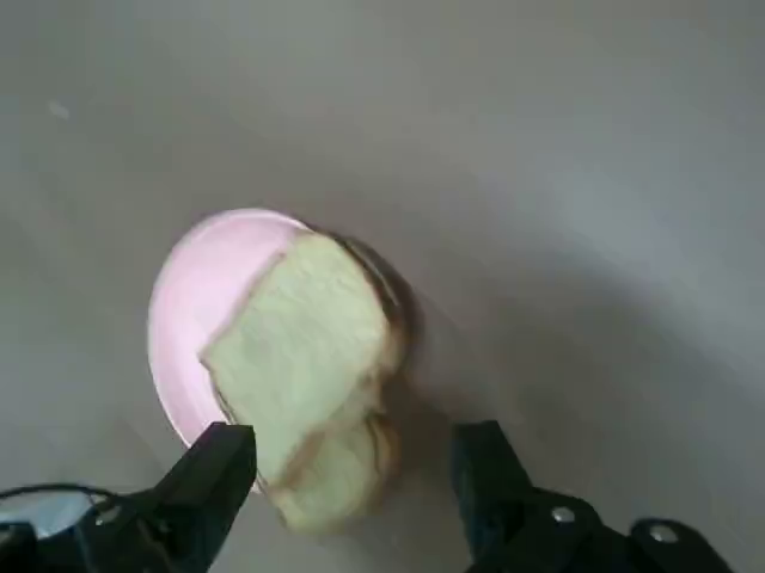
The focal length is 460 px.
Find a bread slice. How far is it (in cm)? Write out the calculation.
Location: (291, 364)
Edge pixels: (243, 304), (360, 421)
Size in the image = sqrt((360 - 243)^2 + (421 - 304)^2) = 165 px
True size: about 10.9 cm
Depth = focal length * true size / size in the image = 460 * 10.9 / 165 = 30.4 cm
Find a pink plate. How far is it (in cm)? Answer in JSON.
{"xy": [227, 251], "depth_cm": 34.4}
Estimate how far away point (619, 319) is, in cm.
25.9
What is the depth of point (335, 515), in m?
0.276
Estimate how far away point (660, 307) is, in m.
0.251
